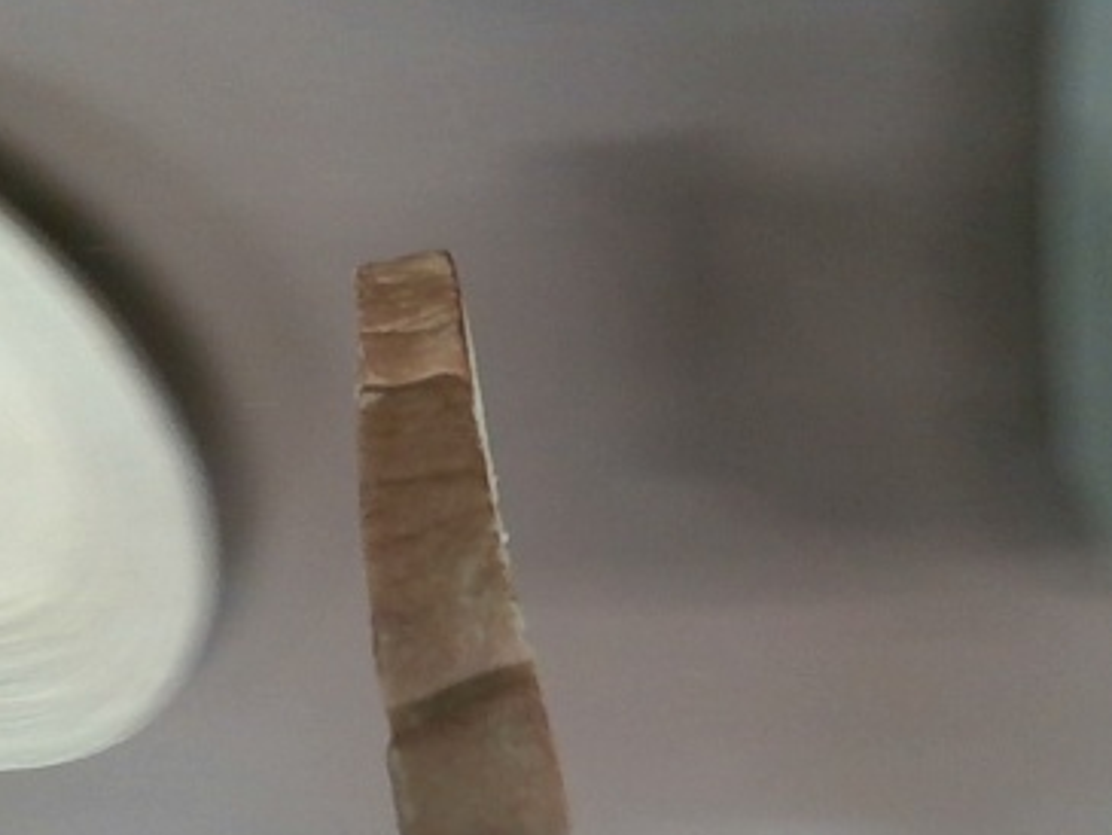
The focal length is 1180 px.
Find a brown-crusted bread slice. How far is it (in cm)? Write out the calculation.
Location: (473, 766)
Edge pixels: (373, 631), (516, 602)
Span in the image = √((516 − 373)² + (631 − 602)²) = 146 px
True span ≈ 1.9 cm
Distance from the camera = focal length × true span ÷ span in the image = 1180 × 1.9 ÷ 146 = 15.4 cm
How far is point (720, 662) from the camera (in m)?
0.476
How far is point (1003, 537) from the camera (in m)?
0.426
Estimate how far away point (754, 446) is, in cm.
42.1
